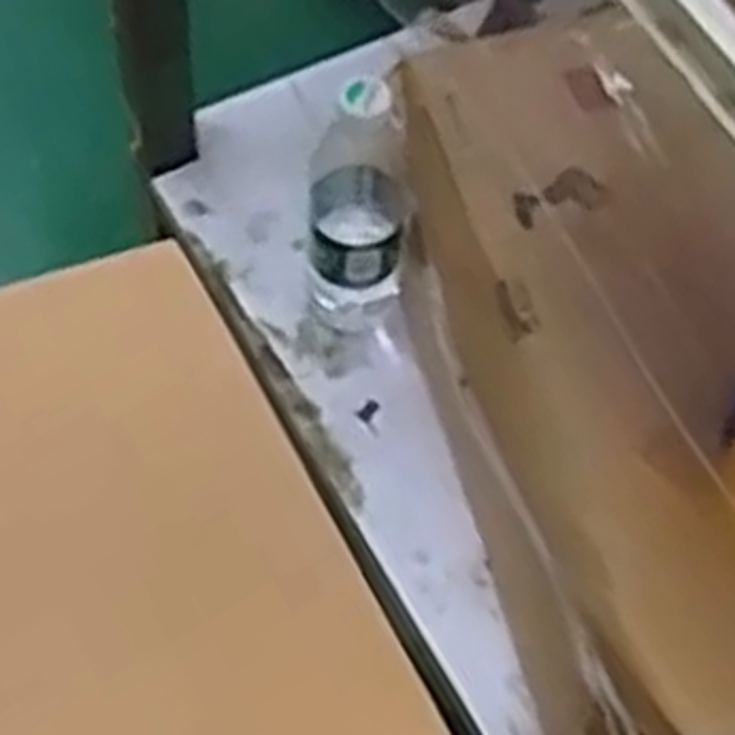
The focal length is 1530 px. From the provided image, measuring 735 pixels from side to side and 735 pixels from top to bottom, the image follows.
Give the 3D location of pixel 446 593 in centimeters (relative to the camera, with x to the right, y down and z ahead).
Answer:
(5.1, 14.5, 98.7)

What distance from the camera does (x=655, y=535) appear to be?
81.0cm

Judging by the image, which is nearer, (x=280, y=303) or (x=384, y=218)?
(x=384, y=218)

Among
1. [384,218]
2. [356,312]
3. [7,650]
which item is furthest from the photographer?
[356,312]

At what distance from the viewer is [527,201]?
851mm

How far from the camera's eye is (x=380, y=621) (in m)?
0.56

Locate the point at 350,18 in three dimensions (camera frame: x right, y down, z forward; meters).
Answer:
(-0.015, -0.313, 1.364)

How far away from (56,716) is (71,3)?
139.3 cm

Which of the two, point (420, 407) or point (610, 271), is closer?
point (610, 271)

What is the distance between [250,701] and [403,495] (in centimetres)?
46.2

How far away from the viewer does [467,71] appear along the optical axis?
35.52 inches

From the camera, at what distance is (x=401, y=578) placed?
0.99m

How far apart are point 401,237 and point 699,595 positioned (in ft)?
1.05

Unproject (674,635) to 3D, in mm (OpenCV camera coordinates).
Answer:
(160, 140, 804)

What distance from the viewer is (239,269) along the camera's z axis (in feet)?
3.53

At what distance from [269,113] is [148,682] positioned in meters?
0.64

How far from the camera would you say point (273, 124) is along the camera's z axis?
1.11 m

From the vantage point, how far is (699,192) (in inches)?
33.20

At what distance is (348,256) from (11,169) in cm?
50.6

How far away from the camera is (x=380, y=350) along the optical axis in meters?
1.06

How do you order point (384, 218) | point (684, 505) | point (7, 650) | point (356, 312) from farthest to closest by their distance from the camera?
point (356, 312), point (384, 218), point (684, 505), point (7, 650)

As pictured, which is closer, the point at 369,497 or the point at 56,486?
the point at 56,486

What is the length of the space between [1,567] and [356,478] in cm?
45.6
